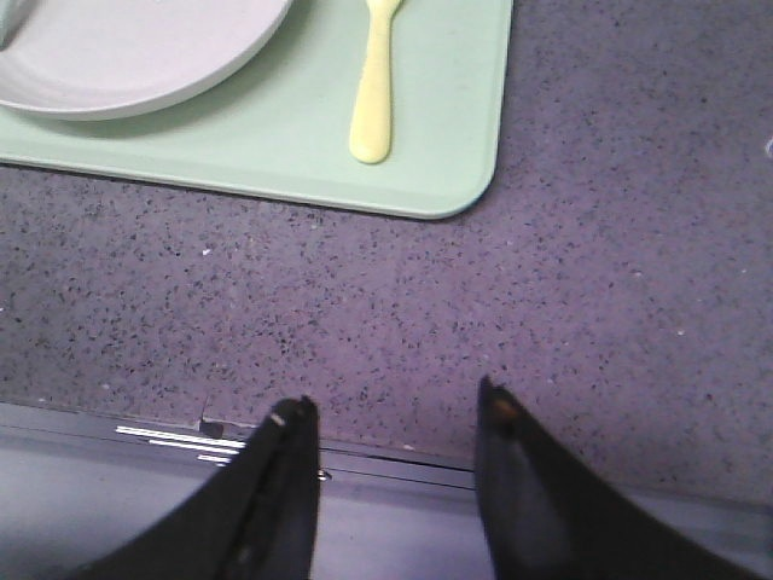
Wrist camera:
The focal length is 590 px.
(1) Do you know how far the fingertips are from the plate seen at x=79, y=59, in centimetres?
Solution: Looks like 33.2 centimetres.
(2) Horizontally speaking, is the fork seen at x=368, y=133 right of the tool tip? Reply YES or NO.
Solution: NO.
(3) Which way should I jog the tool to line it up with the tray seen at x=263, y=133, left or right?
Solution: Confirmed: left.
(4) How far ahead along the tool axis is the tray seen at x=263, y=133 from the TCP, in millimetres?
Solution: About 237 millimetres, forward only.
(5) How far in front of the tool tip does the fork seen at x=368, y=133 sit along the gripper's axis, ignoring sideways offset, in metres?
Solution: 0.230 metres forward.
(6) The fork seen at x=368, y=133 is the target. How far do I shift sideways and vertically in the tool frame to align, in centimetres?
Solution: The gripper should go 1.2 centimetres left and 3.0 centimetres up.
